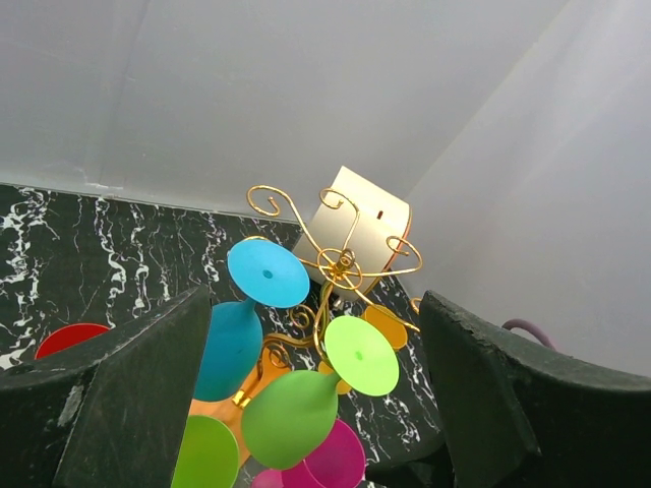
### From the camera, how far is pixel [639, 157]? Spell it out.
Seventy centimetres

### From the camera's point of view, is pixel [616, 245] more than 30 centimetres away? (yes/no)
Yes

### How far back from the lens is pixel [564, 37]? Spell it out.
Eighty-three centimetres

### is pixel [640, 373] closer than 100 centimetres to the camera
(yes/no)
Yes

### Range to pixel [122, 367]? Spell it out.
Eight centimetres

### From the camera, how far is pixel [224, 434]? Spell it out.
Forty centimetres

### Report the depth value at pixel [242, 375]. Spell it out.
Thirty-nine centimetres

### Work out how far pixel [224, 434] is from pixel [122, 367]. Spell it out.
Thirty-six centimetres

